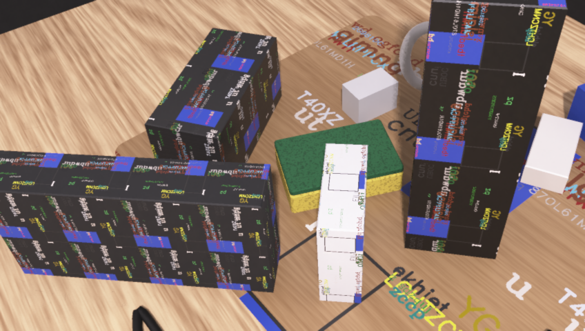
How do the surface at (127, 130) and the surface at (285, 301) compare, which is closer to the camera?
Answer: the surface at (285, 301)
Give the 3D distance separating the block at (370, 96) and the box at (219, 100).
Answer: about 0.138 meters
Which of the block at (370, 96) and the surface at (264, 169) is at the front, depth-wise?
Answer: the surface at (264, 169)
